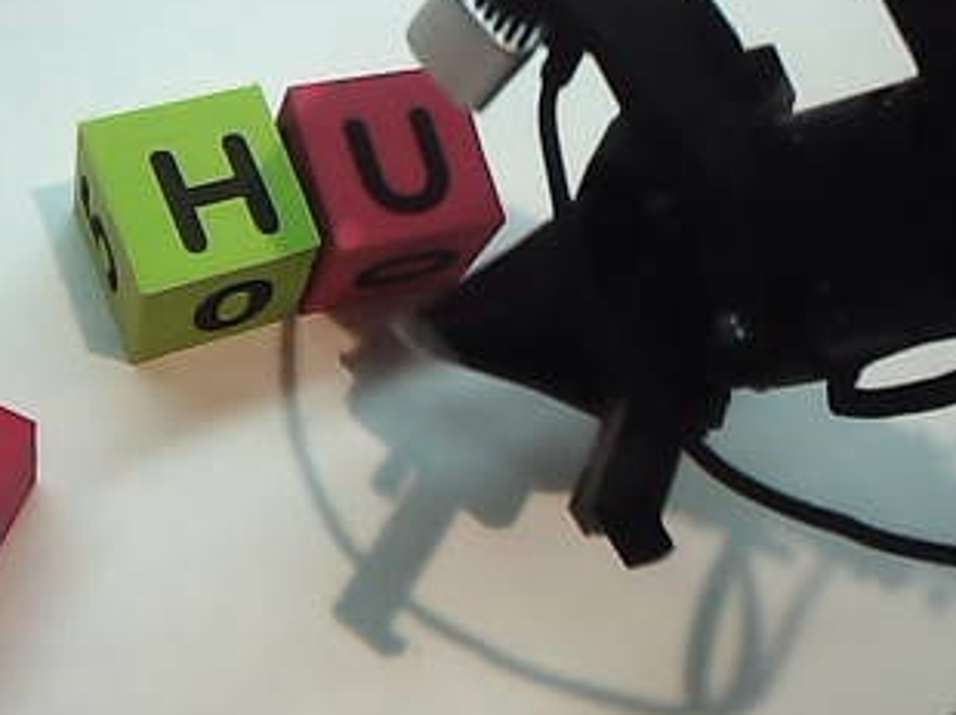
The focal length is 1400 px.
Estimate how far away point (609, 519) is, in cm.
27.2
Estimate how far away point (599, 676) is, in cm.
39.6
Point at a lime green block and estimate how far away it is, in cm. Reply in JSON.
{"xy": [198, 223], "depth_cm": 36.4}
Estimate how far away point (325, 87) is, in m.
0.391
